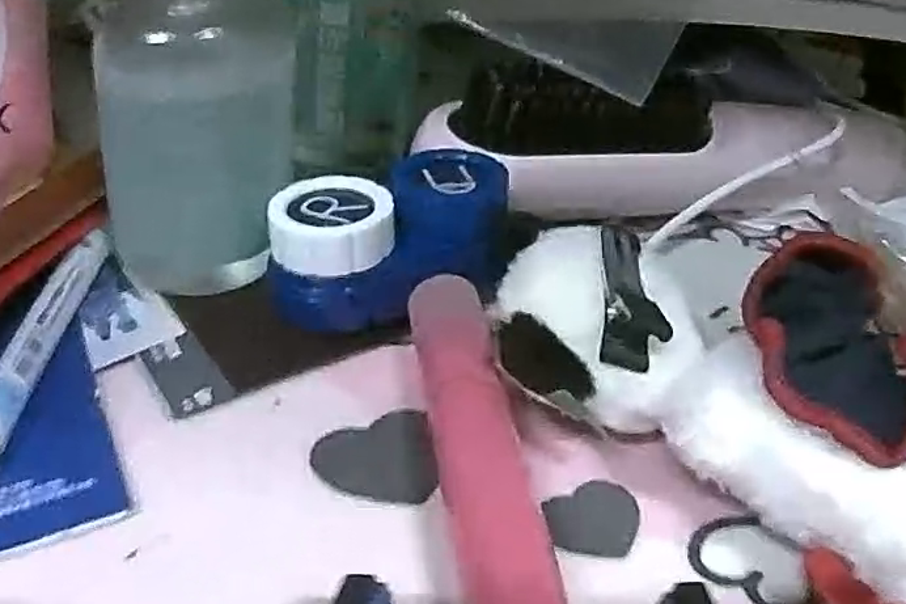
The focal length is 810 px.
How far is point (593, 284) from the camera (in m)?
0.169
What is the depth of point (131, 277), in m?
0.185
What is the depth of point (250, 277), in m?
0.189
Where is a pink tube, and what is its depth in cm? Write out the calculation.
Position in the image: (495, 497)
Edge pixels: (440, 506), (534, 489)
Size in the image = √((534 - 440)² + (506 - 489)²) = 96 px
Real size ≈ 1.7 cm
Distance = focal length × real size / size in the image = 810 × 1.7 / 96 = 14.3 cm
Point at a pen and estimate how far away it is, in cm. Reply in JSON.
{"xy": [15, 396], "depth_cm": 14.3}
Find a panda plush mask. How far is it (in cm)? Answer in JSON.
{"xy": [786, 431], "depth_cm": 14.2}
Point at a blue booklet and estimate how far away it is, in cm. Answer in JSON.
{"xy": [3, 473], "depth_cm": 13.7}
